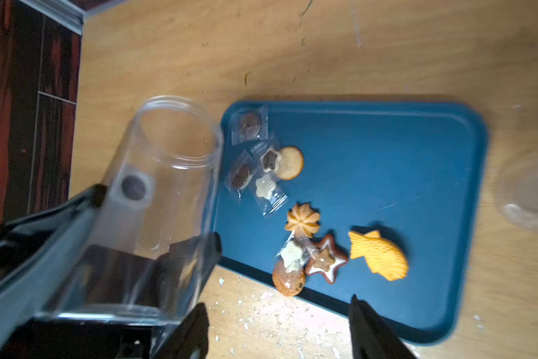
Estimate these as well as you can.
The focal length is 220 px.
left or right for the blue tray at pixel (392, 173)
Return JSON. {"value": "right"}
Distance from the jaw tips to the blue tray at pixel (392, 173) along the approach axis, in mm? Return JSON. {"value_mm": 158}
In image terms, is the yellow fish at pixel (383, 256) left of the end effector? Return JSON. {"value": false}
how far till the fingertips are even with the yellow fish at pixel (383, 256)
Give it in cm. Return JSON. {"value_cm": 11.0}
